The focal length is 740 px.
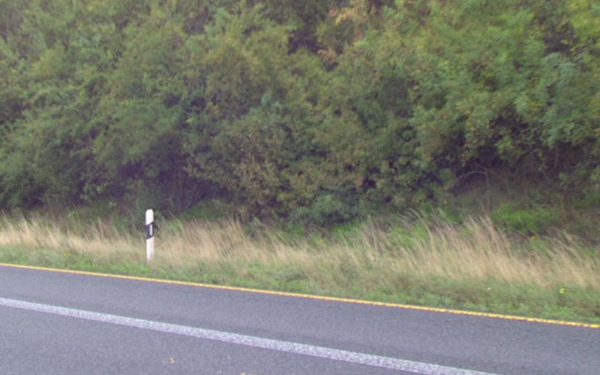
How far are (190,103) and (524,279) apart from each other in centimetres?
883

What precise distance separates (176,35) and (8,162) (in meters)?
6.79

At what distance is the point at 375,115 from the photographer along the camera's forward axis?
1403 cm

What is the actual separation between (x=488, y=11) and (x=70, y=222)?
10.5 metres

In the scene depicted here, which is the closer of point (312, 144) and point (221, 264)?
point (221, 264)

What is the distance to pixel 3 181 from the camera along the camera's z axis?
19.6 metres

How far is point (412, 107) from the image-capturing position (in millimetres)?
13827

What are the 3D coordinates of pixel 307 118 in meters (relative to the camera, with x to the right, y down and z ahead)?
(0.12, -1.32, 14.72)

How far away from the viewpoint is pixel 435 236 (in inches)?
502

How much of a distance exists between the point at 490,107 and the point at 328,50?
6.64 metres

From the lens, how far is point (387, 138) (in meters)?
13.5

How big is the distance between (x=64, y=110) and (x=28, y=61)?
525 centimetres

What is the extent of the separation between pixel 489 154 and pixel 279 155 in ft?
12.3

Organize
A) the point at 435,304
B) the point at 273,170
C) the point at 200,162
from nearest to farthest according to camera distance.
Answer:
1. the point at 435,304
2. the point at 273,170
3. the point at 200,162

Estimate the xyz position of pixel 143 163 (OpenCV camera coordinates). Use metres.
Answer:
(-3.23, -0.48, 14.96)

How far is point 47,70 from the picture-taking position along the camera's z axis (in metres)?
18.8

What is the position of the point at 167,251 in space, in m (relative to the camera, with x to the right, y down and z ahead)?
(-2.51, 1.18, 13.69)

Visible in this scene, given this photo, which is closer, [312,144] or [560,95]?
[560,95]

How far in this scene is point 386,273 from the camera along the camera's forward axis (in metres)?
10.2

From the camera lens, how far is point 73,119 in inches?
681

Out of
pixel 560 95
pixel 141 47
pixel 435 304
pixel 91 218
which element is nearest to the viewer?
pixel 435 304

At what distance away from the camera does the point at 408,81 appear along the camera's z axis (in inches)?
544
